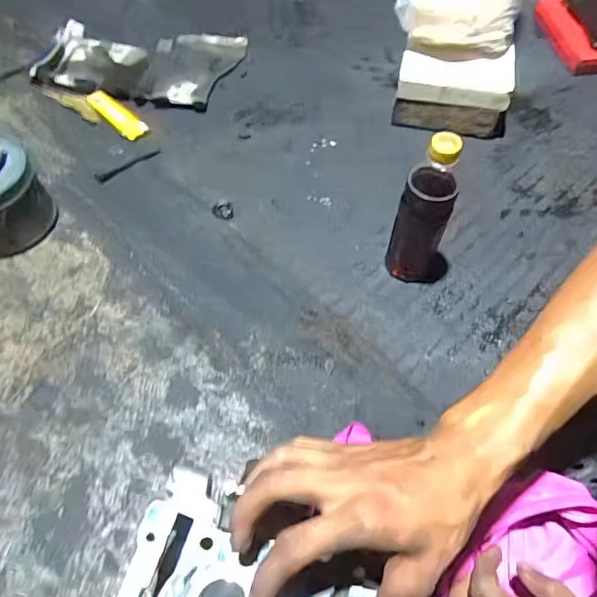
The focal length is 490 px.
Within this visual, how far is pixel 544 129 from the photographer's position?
0.742 m

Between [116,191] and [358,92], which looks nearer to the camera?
[116,191]

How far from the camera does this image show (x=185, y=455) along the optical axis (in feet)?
1.482

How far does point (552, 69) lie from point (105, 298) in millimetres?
775

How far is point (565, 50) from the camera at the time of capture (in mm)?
813

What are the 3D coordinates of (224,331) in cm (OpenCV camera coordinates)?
(-7.9, 3.5, 52.8)

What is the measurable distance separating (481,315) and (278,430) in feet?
0.933

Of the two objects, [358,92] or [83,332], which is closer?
[83,332]

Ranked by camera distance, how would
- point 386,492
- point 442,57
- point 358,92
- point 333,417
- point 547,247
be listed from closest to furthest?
point 386,492 < point 333,417 < point 547,247 < point 442,57 < point 358,92

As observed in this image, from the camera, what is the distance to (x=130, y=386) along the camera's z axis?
48.6 cm

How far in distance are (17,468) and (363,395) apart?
330 millimetres

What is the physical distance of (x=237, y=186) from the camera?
68.2 cm

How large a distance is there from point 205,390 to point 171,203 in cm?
28.5

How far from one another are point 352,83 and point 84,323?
0.565m

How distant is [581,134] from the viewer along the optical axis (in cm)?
74.0

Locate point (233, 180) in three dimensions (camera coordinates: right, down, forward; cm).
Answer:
(-9.0, -16.5, 68.9)

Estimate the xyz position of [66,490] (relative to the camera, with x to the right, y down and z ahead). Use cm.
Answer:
(-20.3, 16.7, 43.1)

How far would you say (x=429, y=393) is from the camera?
20.80 inches

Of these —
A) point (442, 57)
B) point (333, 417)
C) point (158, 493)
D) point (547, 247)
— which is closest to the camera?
point (158, 493)

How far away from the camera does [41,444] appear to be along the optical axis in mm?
455

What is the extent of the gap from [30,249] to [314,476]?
1.516ft

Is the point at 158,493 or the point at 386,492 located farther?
the point at 158,493

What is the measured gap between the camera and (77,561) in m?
0.402
